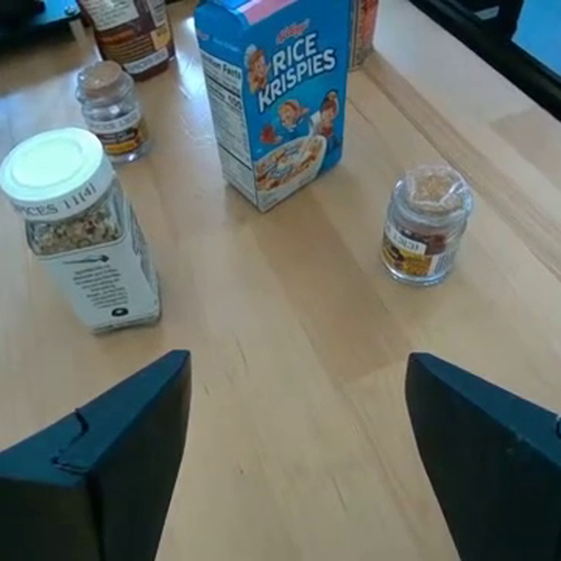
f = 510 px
If this photo were cut into a left photo and a right photo, which one, left or right, would the small spice jar located at x=430, y=203 mostly fit into? right
Scanning this image left to right, as in English, would you reach the small spice jar located at x=430, y=203 before or after the centre? after
If the white-capped spice jar located at x=61, y=186 slid sideways at a constant speed, which way, left or right, would get it out of the photo later? right
When packing items in order from the camera's right side to its left side, would the gripper be packed before the white-capped spice jar located at x=61, y=186? yes
